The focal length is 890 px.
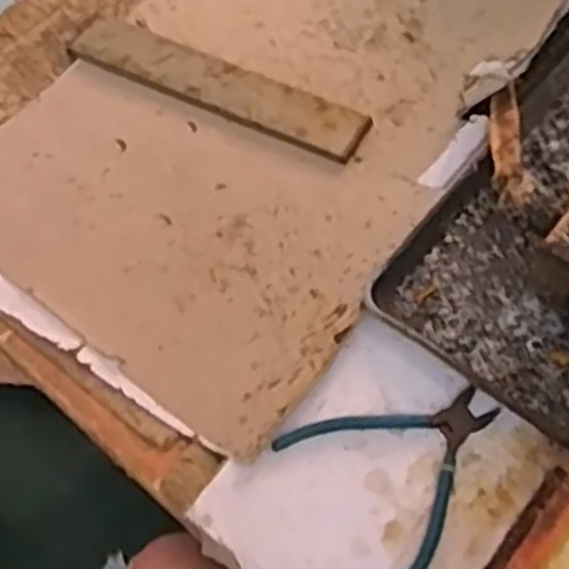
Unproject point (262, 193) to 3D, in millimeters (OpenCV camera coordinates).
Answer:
(-19, -79, 757)

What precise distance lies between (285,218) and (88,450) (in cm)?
91.4

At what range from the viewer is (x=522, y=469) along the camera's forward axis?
59.5cm

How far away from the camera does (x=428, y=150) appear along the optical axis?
751mm

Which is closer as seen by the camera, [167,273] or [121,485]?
[167,273]

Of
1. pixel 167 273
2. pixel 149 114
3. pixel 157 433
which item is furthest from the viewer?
pixel 149 114

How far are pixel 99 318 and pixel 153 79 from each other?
0.820 feet

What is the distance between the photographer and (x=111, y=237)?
0.746 metres

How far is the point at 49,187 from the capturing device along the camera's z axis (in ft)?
2.581

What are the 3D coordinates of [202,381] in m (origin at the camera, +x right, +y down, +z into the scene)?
(-0.061, 0.072, 0.675)

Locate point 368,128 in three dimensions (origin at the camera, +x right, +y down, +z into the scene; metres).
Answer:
(0.074, -0.139, 0.774)

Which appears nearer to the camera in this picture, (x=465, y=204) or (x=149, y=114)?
(x=465, y=204)

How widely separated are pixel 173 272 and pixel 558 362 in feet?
1.011

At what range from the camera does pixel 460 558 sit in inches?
22.48

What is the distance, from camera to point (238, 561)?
58.4 centimetres

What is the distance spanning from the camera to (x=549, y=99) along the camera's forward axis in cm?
73.9

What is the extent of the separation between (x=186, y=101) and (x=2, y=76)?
191mm

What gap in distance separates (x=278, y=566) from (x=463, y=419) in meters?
0.155

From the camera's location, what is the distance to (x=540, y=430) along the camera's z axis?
597 millimetres

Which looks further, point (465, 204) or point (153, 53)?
point (153, 53)

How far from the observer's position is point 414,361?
24.93 inches

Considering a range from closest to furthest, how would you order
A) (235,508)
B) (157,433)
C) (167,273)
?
(235,508) < (157,433) < (167,273)

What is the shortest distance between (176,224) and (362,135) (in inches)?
7.08
